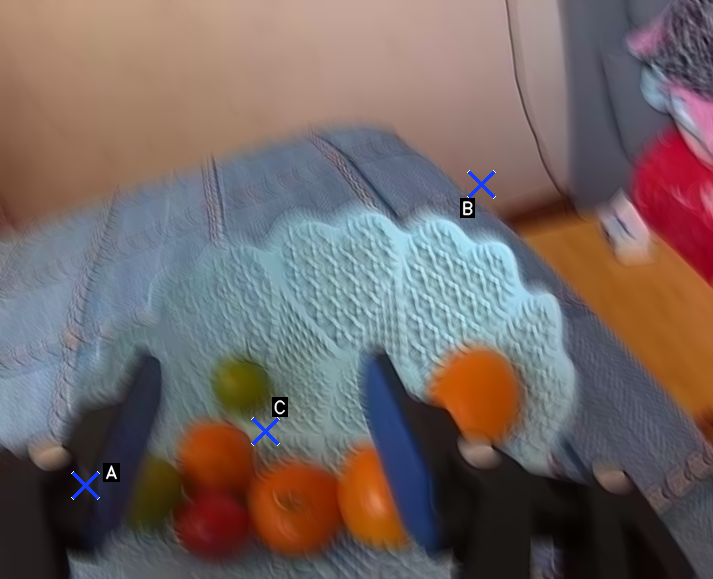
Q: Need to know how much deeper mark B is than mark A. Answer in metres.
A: 1.355 m
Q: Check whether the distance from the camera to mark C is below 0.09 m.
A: no
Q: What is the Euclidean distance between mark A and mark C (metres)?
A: 0.162 m
